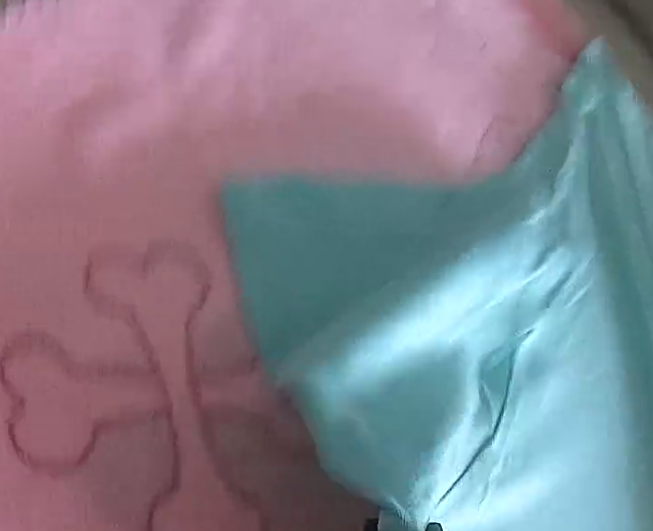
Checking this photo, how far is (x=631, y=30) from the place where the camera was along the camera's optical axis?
1.898m

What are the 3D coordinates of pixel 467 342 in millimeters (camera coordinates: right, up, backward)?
(46, -25, -216)

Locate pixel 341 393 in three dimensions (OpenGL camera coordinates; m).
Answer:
(0.004, -0.035, -0.183)

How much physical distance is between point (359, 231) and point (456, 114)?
11.5 centimetres

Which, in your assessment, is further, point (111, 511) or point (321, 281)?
point (321, 281)

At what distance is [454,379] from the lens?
200mm

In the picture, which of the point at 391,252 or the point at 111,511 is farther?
the point at 391,252

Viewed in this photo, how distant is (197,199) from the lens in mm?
204

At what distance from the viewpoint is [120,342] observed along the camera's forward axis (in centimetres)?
16.9

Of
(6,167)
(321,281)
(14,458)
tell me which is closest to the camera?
(14,458)

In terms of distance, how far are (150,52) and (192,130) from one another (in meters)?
0.034

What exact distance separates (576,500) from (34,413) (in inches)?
7.57

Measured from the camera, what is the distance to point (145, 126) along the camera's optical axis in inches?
8.07

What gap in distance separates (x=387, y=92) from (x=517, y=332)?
0.118m

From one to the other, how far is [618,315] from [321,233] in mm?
167

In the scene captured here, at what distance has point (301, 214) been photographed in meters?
0.219

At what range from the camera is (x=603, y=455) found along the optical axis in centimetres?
25.2

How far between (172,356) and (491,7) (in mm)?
320

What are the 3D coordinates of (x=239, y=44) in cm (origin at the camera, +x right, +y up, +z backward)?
(-3.4, 8.4, -24.6)

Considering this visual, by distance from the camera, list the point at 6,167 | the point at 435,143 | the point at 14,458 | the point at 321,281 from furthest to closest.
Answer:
the point at 435,143 → the point at 321,281 → the point at 6,167 → the point at 14,458

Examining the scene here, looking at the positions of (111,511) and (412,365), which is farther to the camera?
(412,365)

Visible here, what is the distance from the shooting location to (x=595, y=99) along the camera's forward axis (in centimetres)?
40.5

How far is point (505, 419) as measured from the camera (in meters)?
0.221
